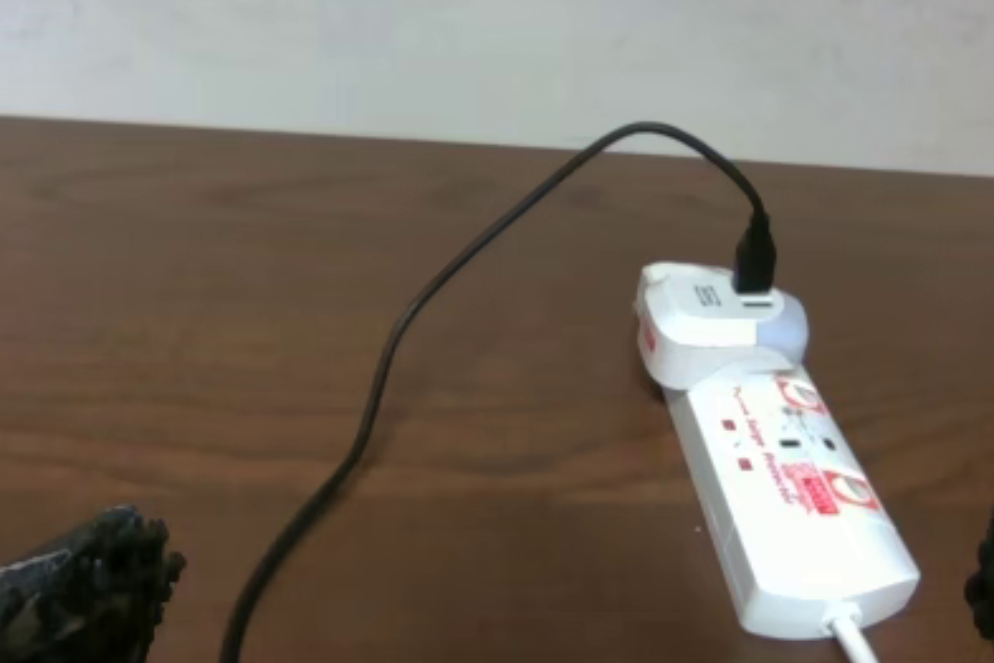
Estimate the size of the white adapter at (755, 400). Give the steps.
Real size ≈ 15.0 cm
Edges: (707, 269), (837, 617)
Apparent size = √((837 − 707)² + (617 − 269)²) = 371 px
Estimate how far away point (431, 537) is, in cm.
30.0
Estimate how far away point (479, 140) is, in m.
0.616
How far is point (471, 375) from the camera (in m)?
0.383
